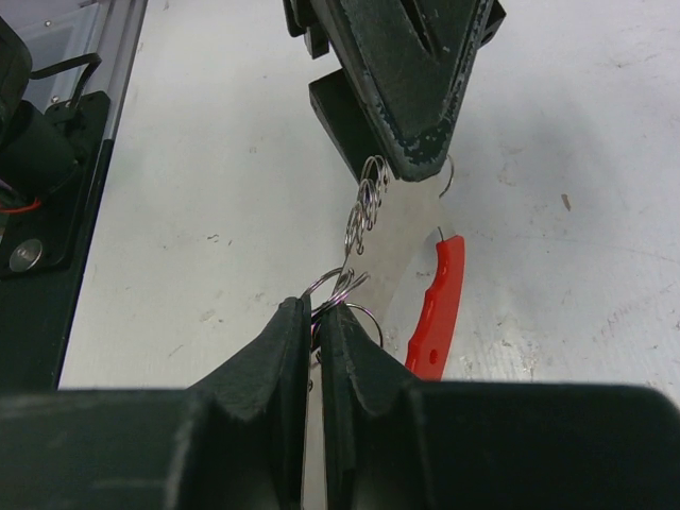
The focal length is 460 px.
How much distance separates the camera from point (529, 175)?
(A) 30 cm (B) 44 cm
A
Is point (282, 203) nearer the camera than point (666, 321) is?
(A) No (B) Yes
A
Distance from point (666, 321) to point (282, 203)?
(A) 24 cm (B) 11 cm
A
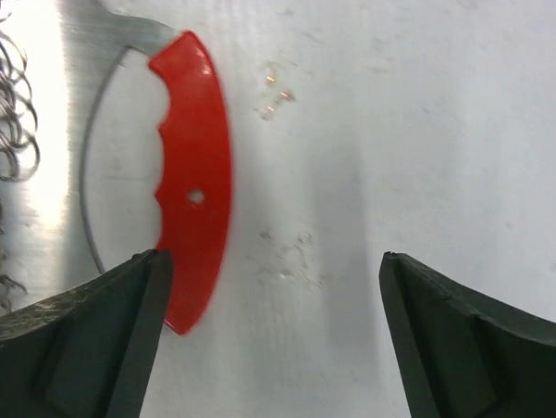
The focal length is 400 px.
How much distance separates the camera from point (447, 285)?
(A) 10 cm (B) 20 cm
A
Is point (103, 190) nearer the camera than point (154, 354) is?
(A) Yes (B) No
B
Distance from point (103, 190) to point (447, 285)?
(A) 4 cm (B) 7 cm (C) 12 cm
C
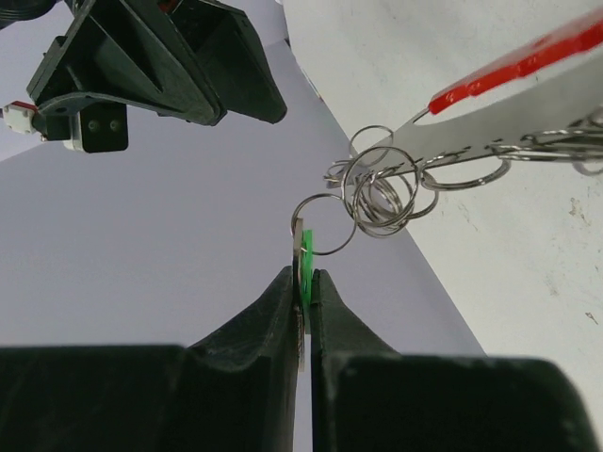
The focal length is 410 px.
How much distance separates the camera from point (68, 169)?
(A) 80 cm (B) 39 cm
A
Is point (453, 59) nearer the camera than point (149, 26) is?
(A) Yes (B) No
B
Distance from point (68, 169) to point (262, 24)?
(A) 22 cm (B) 48 cm
B
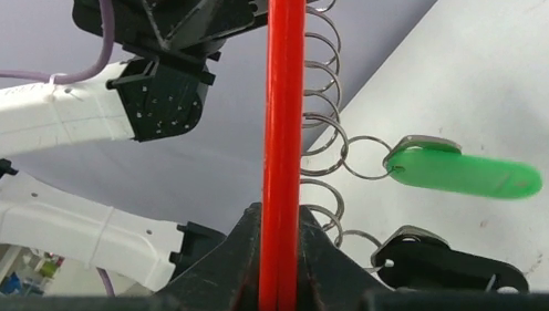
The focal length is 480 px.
How much distance separates the camera from point (232, 85)?
(A) 135 cm (B) 41 cm (C) 246 cm (D) 74 cm
D
Is point (365, 137) nearer the camera than point (285, 42) is?
(A) Yes (B) No
B
Distance from point (232, 85) to point (365, 137)?
(A) 13 cm (B) 24 cm
B
